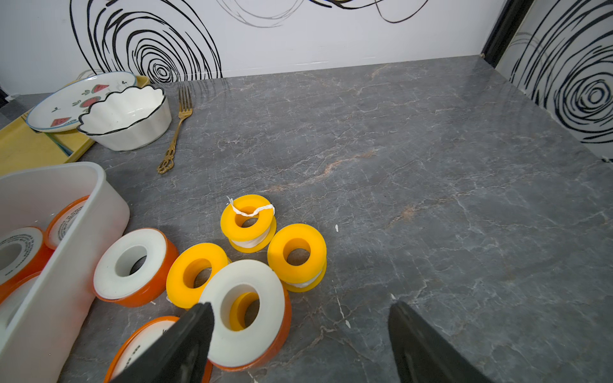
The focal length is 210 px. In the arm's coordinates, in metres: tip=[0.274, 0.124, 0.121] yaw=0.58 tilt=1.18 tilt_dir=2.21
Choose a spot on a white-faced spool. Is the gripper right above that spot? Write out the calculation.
White-faced spool: at (272, 314)
Going straight down, the gripper lands at: (319, 348)
Error right in the picture ≈ -0.031 m
Error up in the picture ≈ 0.014 m
Picture right, in the arm's axes = (cos(yaw), sin(yaw)) = (cos(0.58), sin(0.58)) = (0.836, 0.548)
Picture up, in the arm's axes = (-sin(yaw), cos(yaw)) = (-0.548, 0.836)
Move = error right × picture right + error up × picture up = -0.031 × (0.836, 0.548) + 0.014 × (-0.548, 0.836) = (-0.034, -0.005) m
New position = tip + move = (0.274, 0.124) + (-0.034, -0.005) = (0.240, 0.119) m
Distance to move = √((-0.034)² + (-0.005)²) = 0.034 m
Lined up (within 0.02 m)? 0.034 ≥ 0.02, so no
